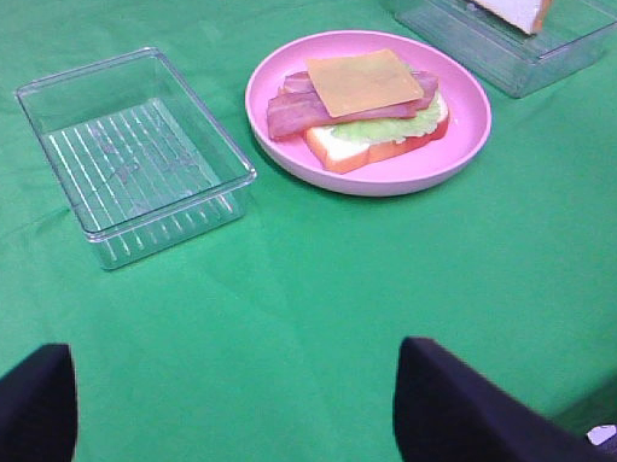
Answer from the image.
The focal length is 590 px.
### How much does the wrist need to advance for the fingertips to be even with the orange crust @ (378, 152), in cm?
38.6

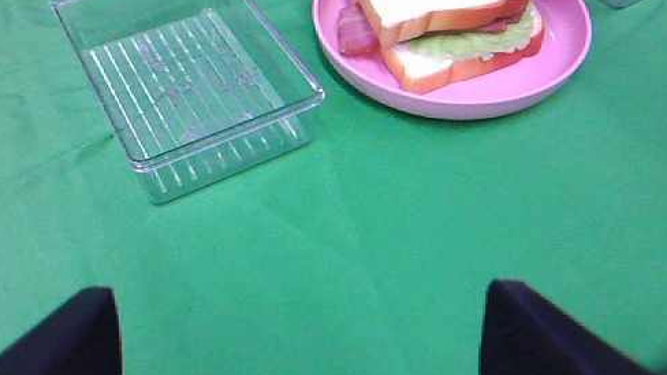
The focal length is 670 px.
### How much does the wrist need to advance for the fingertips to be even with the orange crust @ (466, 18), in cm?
38.9

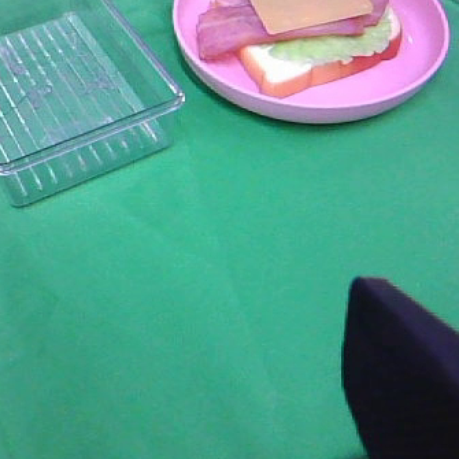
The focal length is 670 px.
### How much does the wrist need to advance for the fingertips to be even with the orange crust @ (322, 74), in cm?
38.9

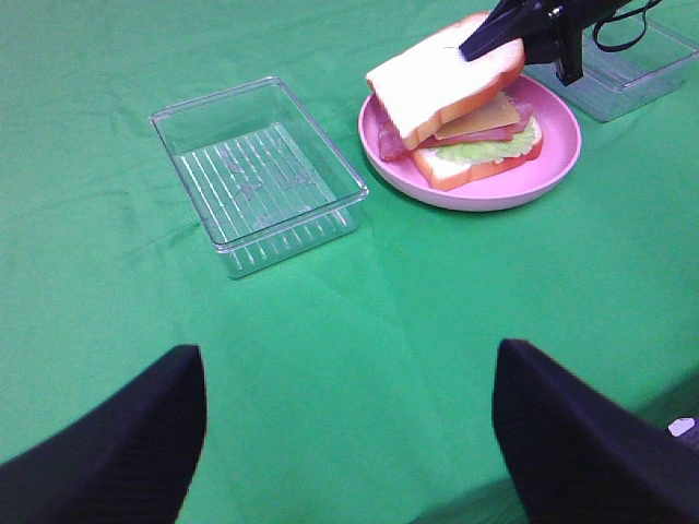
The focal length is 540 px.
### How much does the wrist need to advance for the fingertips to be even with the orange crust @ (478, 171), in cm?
38.6

